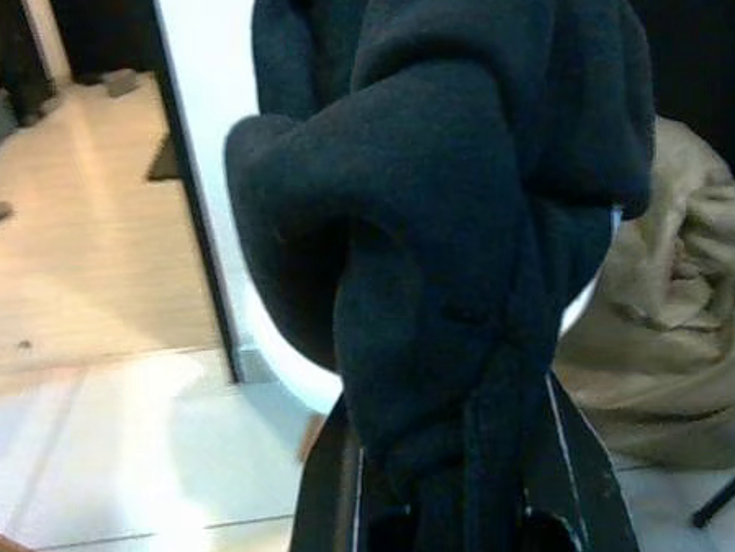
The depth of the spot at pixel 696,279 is 100.3 centimeters.
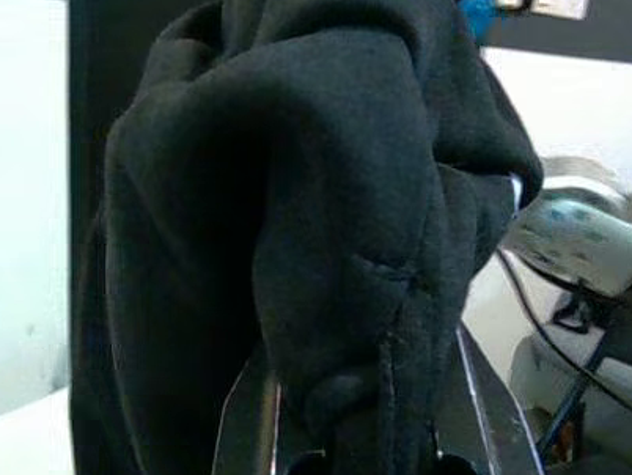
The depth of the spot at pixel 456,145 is 9.7 centimeters.
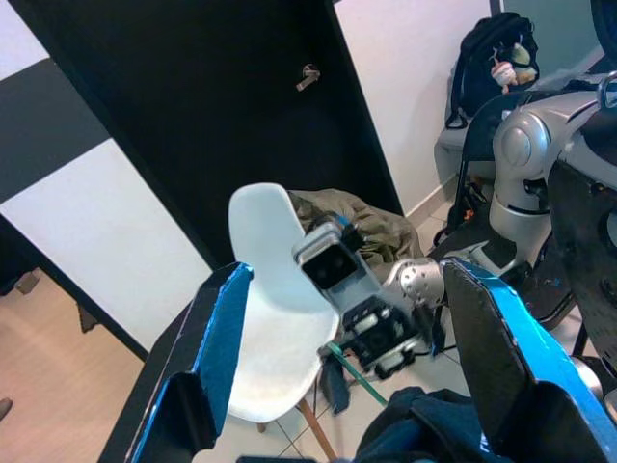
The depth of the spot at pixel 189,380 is 7.2 centimeters.
